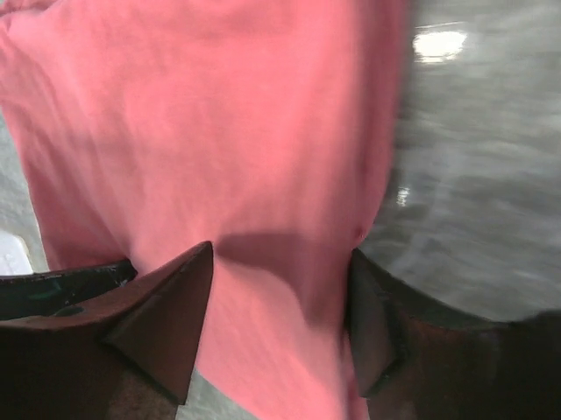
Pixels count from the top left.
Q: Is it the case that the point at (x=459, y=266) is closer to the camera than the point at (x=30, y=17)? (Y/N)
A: Y
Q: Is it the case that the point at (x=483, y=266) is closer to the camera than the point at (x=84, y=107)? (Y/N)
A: Y
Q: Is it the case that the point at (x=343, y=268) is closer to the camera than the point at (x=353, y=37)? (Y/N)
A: N
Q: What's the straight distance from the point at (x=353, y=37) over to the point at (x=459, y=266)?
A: 8.6cm
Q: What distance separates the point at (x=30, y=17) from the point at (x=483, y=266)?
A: 25.3cm
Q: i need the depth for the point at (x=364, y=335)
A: 9.9cm
